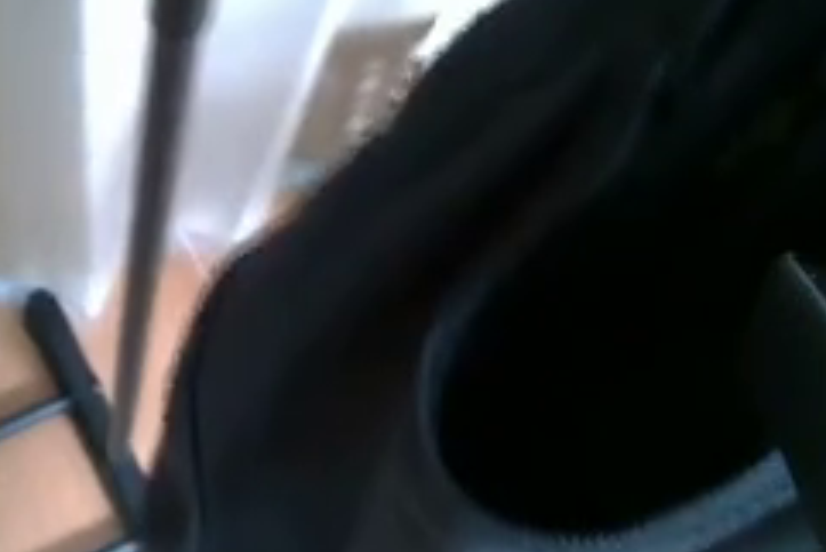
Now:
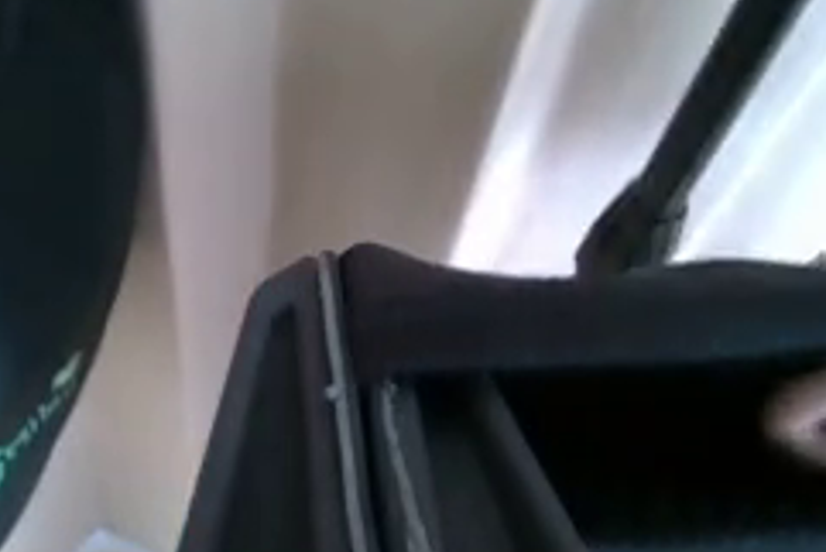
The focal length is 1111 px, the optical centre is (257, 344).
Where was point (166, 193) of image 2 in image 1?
out of view
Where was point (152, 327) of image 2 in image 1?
out of view
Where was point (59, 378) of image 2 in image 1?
out of view
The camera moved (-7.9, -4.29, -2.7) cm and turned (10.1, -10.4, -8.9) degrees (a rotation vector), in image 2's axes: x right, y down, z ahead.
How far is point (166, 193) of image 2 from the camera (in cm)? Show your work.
In image 1: out of view, so can't triangulate
Depth ≈ 60.6 cm
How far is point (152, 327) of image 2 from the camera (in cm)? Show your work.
In image 1: out of view, so can't triangulate
Depth ≈ 73.3 cm
